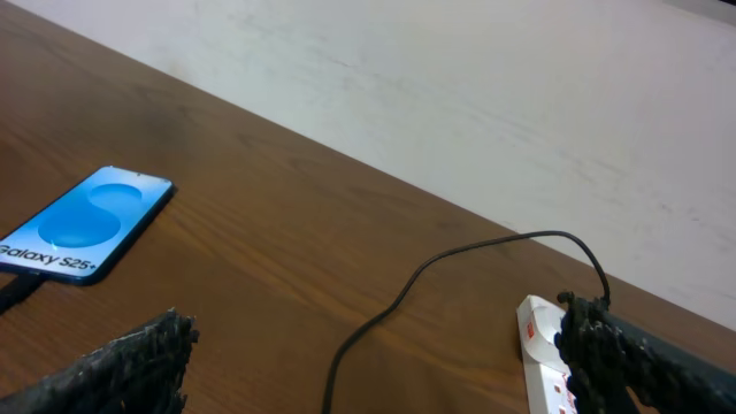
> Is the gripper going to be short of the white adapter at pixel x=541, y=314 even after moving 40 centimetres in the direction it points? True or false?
false
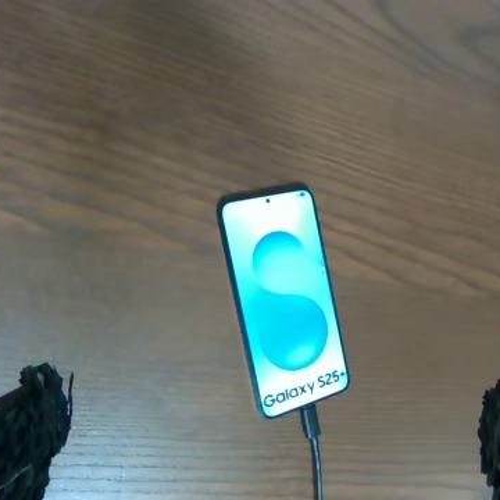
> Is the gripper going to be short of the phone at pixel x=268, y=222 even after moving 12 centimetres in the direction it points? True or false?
true
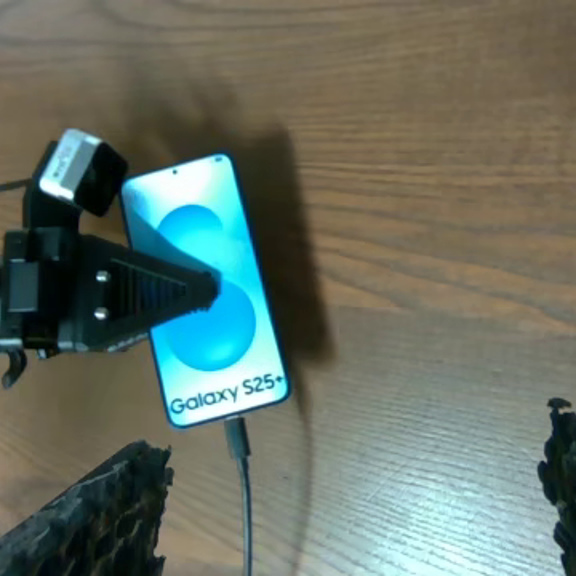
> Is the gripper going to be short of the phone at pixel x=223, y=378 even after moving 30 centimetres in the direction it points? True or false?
false
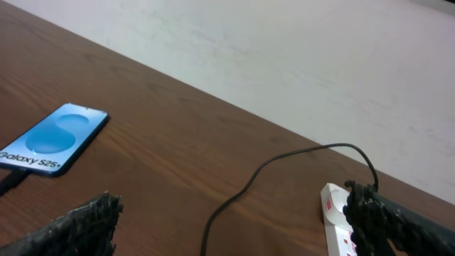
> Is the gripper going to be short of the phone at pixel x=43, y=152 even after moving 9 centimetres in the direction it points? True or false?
true
